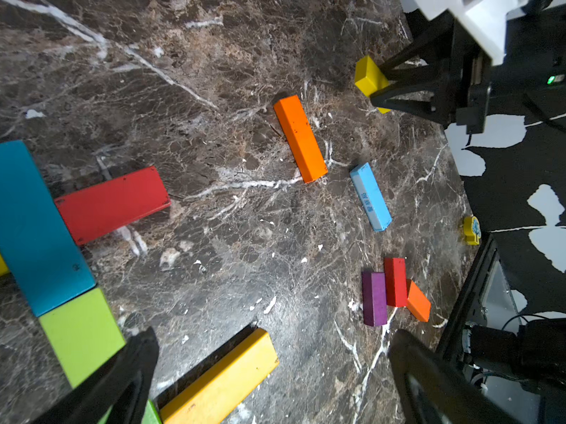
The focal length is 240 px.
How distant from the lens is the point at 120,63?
0.173 metres

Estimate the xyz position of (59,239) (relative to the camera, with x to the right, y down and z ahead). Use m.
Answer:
(-0.130, 0.015, 0.131)

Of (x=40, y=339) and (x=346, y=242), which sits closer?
(x=40, y=339)

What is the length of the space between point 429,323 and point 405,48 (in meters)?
0.375

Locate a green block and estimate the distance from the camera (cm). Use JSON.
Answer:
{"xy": [82, 334], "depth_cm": 13.3}

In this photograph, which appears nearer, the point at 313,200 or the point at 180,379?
the point at 180,379

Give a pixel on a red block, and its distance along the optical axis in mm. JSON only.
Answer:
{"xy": [111, 203], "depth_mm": 148}

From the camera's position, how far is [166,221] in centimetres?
18.1

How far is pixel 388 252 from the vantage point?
14.11 inches

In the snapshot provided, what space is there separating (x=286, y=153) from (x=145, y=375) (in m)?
0.219

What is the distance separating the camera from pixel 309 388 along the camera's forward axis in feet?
0.801

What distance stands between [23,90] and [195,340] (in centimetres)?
19.7

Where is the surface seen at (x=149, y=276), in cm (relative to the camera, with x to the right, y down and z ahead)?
(-9.8, 4.4, 17.0)

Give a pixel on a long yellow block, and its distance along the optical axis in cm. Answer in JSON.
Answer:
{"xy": [218, 378], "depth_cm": 17.6}

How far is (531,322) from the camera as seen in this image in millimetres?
395

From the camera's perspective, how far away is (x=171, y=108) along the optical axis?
0.193 meters

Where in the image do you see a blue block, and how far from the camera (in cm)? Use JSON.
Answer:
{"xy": [21, 223], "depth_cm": 12.2}

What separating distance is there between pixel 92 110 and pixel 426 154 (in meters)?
0.521

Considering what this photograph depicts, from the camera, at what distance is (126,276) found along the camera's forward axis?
0.161 metres

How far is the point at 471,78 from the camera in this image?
0.208 metres

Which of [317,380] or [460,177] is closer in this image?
[317,380]
